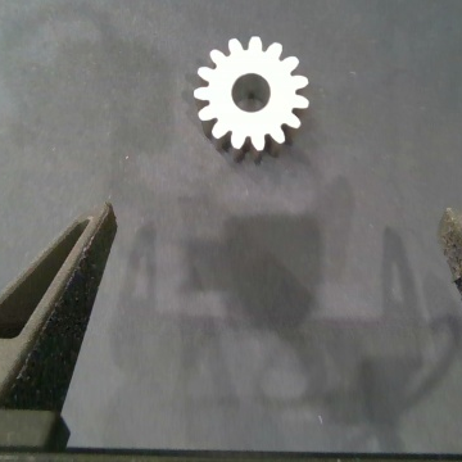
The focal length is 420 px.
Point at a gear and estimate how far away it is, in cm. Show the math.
Pixel: (252, 98)
Edge pixels: (201, 68), (294, 114)
Size in the image = sqrt((294 - 201)^2 + (114 - 68)^2) = 104 px
Actual size: about 3.9 cm
Distance from the camera = focal length * actual size / size in the image = 420 * 3.9 / 104 = 15.8 cm
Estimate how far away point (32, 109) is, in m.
0.176
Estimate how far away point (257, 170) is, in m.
0.179
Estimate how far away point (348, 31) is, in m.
0.181
